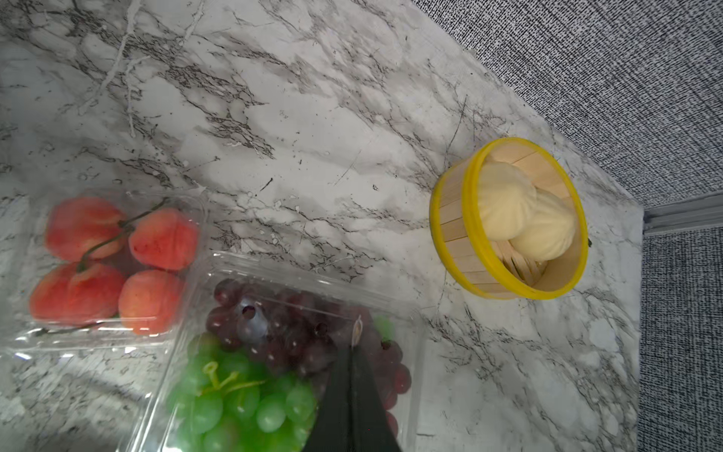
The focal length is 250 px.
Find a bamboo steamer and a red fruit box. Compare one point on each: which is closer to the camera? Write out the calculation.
Bamboo steamer: pixel (485, 264), depth ~ 24.1 cm
Red fruit box: pixel (99, 280), depth ~ 16.3 cm
Depths: 16.3 < 24.1
Closer to the camera: red fruit box
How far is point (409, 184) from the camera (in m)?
0.305
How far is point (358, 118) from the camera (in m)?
0.302
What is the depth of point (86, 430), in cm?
17.1
